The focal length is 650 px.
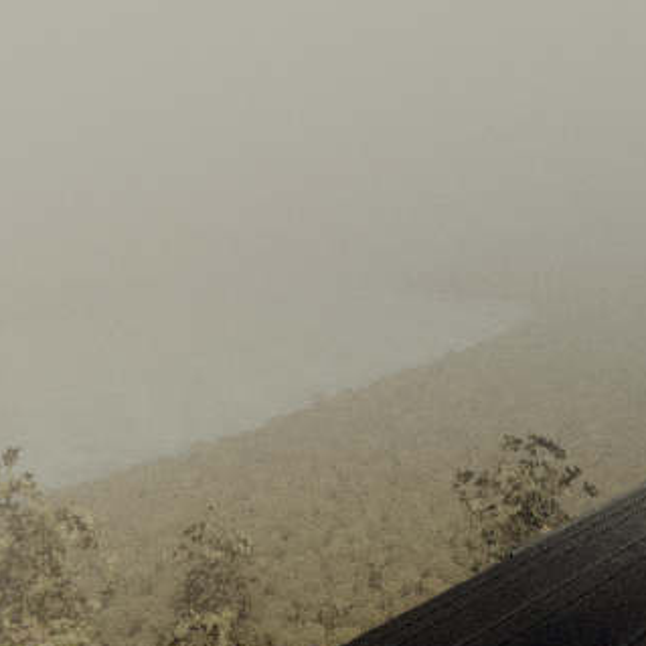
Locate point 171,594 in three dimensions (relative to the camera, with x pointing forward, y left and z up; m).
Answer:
(17.11, 4.13, -7.39)

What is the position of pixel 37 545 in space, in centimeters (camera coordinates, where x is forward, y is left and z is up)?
(1133, 515, -403)

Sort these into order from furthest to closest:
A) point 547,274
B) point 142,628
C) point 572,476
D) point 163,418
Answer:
point 547,274, point 163,418, point 142,628, point 572,476

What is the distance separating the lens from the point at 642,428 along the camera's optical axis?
85.9 ft

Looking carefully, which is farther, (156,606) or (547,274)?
(547,274)

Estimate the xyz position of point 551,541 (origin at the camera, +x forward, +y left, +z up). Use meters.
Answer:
(9.69, -3.42, -3.31)

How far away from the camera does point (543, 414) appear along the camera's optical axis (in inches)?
1146

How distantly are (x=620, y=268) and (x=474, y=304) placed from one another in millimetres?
21097

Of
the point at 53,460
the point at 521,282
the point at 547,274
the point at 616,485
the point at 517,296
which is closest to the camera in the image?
the point at 616,485

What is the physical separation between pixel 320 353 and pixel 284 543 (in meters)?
24.0

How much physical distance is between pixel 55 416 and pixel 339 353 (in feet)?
58.9

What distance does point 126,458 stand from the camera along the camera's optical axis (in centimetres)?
2696

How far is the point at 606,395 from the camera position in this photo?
101ft

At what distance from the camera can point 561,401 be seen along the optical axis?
98.3ft

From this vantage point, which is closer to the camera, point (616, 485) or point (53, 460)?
point (616, 485)

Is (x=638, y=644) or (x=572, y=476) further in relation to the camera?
(x=572, y=476)

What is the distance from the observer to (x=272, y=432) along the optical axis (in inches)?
1099

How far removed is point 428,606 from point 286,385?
2806 centimetres
